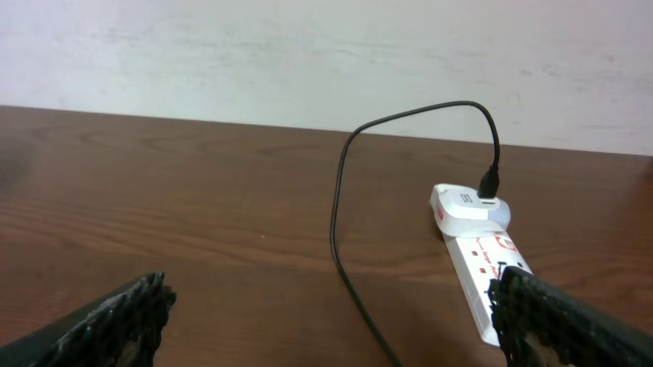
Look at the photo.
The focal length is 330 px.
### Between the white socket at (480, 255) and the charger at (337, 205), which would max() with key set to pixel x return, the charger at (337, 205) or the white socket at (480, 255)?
the white socket

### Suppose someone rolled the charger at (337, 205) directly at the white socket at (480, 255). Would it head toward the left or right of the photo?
right

